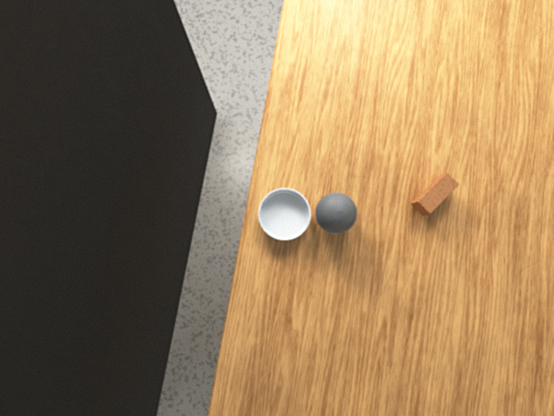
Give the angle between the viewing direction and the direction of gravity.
roughly 7°
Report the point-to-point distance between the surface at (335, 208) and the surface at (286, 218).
roughly 3in
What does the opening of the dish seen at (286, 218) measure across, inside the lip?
roughly 3in
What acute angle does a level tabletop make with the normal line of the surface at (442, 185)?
roughly 89°
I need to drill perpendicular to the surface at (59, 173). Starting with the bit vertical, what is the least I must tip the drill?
roughly 90°
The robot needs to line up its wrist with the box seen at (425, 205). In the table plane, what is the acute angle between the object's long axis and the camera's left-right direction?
roughly 44°
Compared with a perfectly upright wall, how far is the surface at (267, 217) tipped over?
roughly 90°
